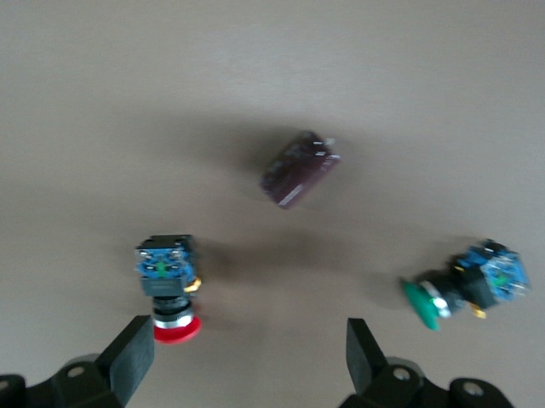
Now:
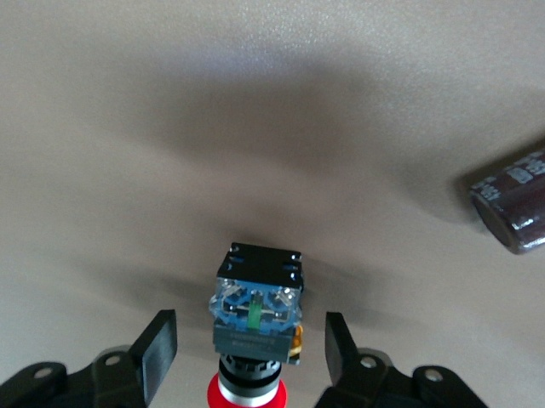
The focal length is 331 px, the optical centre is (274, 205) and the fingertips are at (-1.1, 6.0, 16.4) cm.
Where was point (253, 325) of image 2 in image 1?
[161, 274]
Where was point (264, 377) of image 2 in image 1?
[177, 307]
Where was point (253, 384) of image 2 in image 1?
[171, 313]
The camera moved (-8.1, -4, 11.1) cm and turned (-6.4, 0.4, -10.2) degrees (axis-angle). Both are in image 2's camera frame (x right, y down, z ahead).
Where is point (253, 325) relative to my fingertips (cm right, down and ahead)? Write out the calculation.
In image 1: (161, 274)
Lens distortion: small
With the camera's turn undone = (161, 274) rotated by (6.4, -0.4, 10.2) degrees = (153, 216)
Disparity in y = 216 - 325 = -109 px
Pixels from centre = 216 - 205 = 11 px
Depth = (focal length · move down - pixels from centre · move ahead) / disparity = (331 · (-4) - 11 · 11.1) / (-109) = (-1324 - 122.1) / (-109) = -1446.1 / (-109) = 13.3 cm
Right of the camera = (x - centre x) · depth / focal length = (253 - 274) · 13.3 / 331 = -0.8 cm
Down from the camera = (y - centre y) · depth / focal length = (325 - 205) · 13.3 / 331 = 4.8 cm
Offset = (right, down, depth) - fingertips = (-0.8, 4.8, 13.3) - (-1.1, 6.0, 16.4) = (0.3, -1.2, -3.1) cm
Would the fingertips close on that exact spot? maybe
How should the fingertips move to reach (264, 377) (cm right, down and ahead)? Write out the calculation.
In image 1: (177, 307)
Lens distortion: small
With the camera's turn undone = (177, 307) rotated by (6.4, -0.4, 10.2) degrees = (164, 250)
Disparity in y = 250 - 377 = -127 px
Pixels from centre = 250 - 205 = 45 px
Depth = (focal length · move down - pixels from centre · move ahead) / disparity = (331 · (-4) - 45 · 11.1) / (-127) = (-1324 - 499.5) / (-127) = -1823.5 / (-127) = 14.4 cm
Right of the camera = (x - centre x) · depth / focal length = (264 - 274) · 14.4 / 331 = -0.4 cm
Down from the camera = (y - centre y) · depth / focal length = (377 - 205) · 14.4 / 331 = 7.5 cm
Offset = (right, down, depth) - fingertips = (-0.4, 7.5, 14.4) - (-1.1, 6.0, 16.4) = (0.7, 1.5, -2.0) cm
Would the fingertips close on that exact spot? maybe
